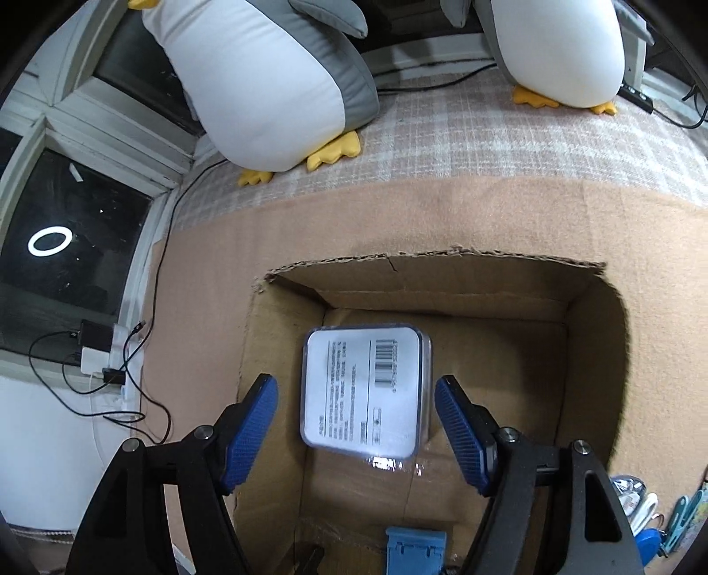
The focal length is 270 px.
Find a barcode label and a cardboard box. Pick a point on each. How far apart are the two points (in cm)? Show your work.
Barcode label: at (387, 348), depth ≈ 13.2 cm
Cardboard box: at (532, 334), depth ≈ 12.2 cm
Offset in the image plane ≈ 7.7 cm
Depth offset = 13.2 − 12.2 = 1.0 cm
Total distance = √(offset in the image plane² + depth offset²) = √(7.7² + 1.0²) = 7.8 cm
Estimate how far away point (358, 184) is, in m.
0.21
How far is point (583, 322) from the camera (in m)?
0.09
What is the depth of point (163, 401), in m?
0.29
